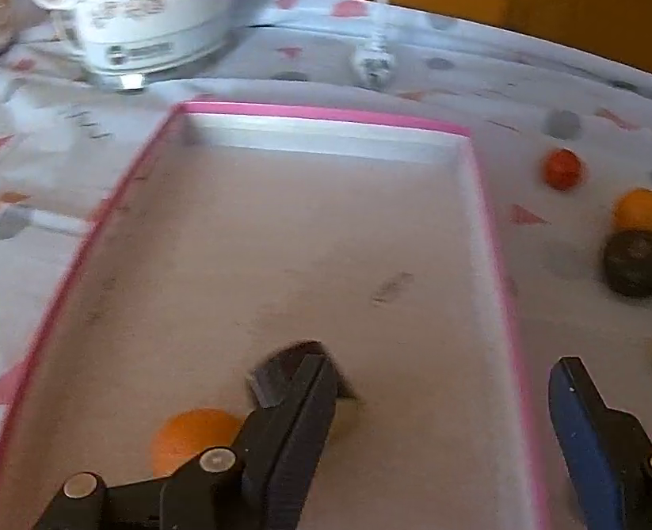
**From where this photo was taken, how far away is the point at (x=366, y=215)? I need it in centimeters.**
Maybe 26.4 centimeters.

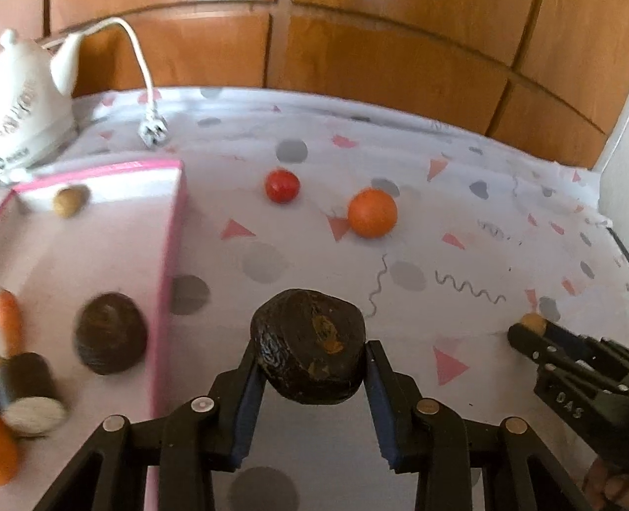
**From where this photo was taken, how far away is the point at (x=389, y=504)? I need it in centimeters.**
Maybe 10.4 centimeters.

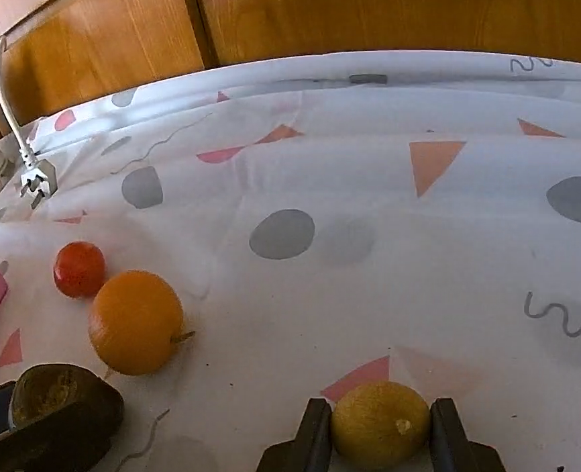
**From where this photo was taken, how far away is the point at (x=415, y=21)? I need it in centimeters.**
Maybe 28.0 centimeters.

